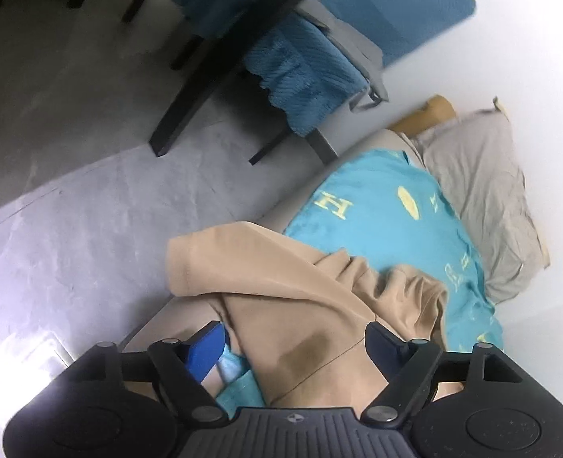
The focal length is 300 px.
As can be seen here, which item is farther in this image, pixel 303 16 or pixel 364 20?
pixel 364 20

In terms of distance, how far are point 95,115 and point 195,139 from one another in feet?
0.996

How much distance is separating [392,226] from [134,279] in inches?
19.16

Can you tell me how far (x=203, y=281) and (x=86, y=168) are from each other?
1.829 feet

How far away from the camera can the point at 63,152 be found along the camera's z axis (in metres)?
0.519

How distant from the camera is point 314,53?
66.1 centimetres

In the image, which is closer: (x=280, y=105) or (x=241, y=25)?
(x=241, y=25)

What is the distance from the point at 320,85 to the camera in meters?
0.715

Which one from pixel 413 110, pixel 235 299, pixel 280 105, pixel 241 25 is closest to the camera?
pixel 235 299

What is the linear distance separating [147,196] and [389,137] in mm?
665

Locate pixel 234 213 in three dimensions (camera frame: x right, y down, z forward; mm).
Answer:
(-128, -42, 803)

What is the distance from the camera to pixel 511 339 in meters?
1.035

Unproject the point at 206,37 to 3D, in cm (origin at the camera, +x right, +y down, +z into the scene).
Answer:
(-22.8, -57.3, 73.3)

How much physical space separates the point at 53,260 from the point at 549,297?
1.764 metres

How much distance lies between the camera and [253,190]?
2.941ft

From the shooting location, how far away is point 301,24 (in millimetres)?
618

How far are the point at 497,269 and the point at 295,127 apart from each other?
0.822 meters

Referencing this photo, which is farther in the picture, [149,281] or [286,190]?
[286,190]

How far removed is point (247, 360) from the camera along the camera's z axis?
18.6cm

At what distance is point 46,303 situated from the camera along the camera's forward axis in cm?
39.9

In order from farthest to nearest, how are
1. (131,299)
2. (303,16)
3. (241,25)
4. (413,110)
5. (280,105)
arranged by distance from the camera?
(413,110) → (280,105) → (303,16) → (131,299) → (241,25)

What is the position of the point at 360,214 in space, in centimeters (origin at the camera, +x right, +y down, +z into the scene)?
(10.3, -2.0, 38.0)

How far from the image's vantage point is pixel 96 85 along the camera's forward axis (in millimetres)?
631
